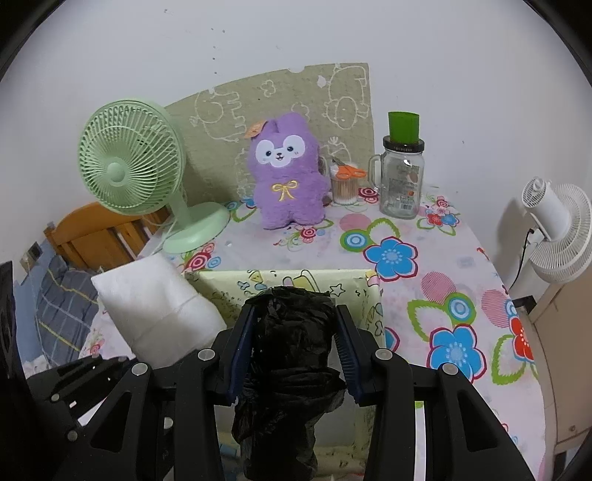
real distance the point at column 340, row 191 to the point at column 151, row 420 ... 445 mm
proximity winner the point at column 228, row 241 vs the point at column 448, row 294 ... the point at column 448, row 294
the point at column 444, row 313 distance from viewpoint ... 233 mm
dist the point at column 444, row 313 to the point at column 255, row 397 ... 251 mm
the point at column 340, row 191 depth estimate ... 432 mm
